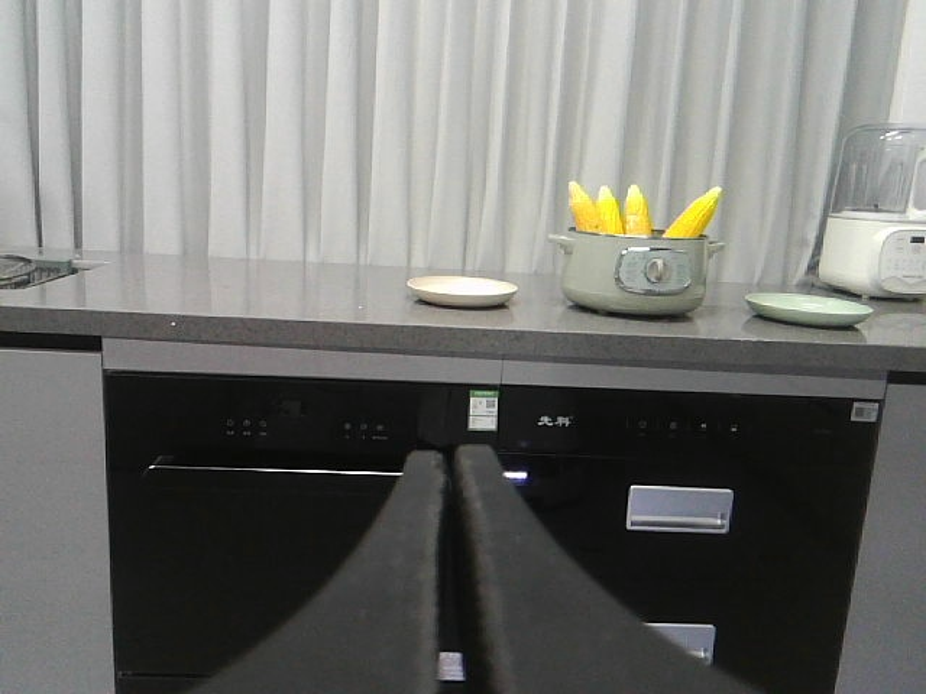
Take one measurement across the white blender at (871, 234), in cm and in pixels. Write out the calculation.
Real span ≈ 36.4 cm
Edge pixels: (871, 125), (871, 295)
Span in the image = 295 - 125 = 170 px
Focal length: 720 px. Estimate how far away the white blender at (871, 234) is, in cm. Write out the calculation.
Distance = focal length * real span / span in the image = 720 * 36.4 / 170 = 154.2 cm
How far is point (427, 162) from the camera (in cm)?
163.3
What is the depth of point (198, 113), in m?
1.620
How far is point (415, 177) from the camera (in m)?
1.646
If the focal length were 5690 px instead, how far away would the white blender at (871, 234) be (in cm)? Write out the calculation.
Distance = focal length * real span / span in the image = 5690 * 36.4 / 170 = 1218.3 cm
